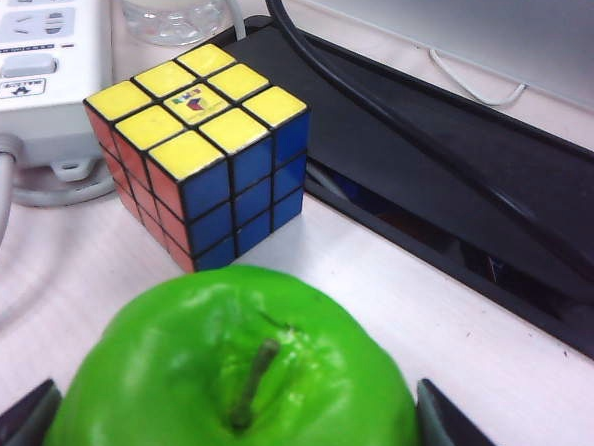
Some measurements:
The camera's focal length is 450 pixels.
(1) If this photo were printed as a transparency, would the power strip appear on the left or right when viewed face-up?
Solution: left
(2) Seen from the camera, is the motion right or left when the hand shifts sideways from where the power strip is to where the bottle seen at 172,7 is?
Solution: right
